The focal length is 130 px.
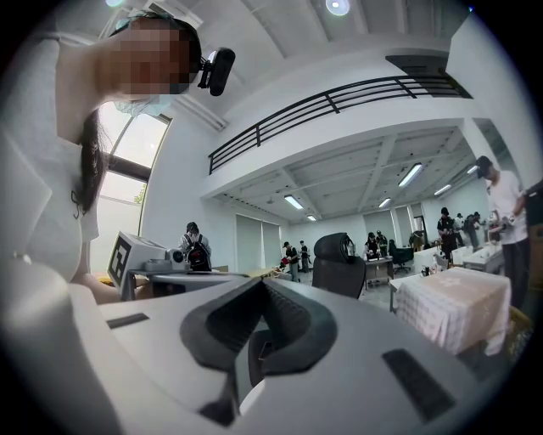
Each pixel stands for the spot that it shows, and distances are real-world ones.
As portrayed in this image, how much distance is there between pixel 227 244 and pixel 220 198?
124.3 centimetres

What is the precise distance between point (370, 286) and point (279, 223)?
152.70 inches

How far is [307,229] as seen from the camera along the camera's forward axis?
5050 millimetres

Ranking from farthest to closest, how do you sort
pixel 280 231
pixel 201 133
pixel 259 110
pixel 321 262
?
pixel 280 231 > pixel 201 133 > pixel 259 110 > pixel 321 262

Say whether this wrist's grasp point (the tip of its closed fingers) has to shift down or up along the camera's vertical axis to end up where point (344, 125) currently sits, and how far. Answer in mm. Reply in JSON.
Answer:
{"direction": "up", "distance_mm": 1260}

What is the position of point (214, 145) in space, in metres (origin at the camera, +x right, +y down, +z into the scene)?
(-1.624, -2.090, 3.373)

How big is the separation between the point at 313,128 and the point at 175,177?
9.169 feet

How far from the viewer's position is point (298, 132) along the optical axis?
170.7cm

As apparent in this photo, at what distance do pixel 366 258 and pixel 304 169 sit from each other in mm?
2754

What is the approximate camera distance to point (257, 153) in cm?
206.4

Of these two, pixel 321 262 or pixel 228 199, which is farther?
pixel 228 199

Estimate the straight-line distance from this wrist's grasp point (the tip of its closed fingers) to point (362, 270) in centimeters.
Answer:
59.5

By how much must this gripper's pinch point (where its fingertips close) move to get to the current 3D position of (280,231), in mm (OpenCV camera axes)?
(496, 609, 5287)

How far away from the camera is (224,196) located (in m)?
3.406

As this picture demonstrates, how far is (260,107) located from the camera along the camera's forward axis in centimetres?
259.5

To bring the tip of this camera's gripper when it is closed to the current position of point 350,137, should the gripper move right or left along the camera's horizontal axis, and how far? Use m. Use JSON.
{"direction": "right", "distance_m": 1.055}

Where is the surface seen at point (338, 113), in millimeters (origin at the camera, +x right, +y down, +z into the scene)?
(998, -1460, 1403)

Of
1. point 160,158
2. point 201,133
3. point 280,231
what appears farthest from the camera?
point 280,231

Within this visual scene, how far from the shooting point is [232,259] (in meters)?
3.333

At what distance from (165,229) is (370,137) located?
11.838 feet

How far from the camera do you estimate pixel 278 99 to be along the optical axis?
2349mm

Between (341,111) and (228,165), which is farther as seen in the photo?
(228,165)

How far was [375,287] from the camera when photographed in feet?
7.541

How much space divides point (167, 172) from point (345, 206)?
18.289 feet

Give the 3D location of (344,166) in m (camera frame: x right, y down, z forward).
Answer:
(1.566, -1.021, 2.355)

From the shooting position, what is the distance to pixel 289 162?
1.868m

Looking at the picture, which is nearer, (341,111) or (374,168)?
(341,111)
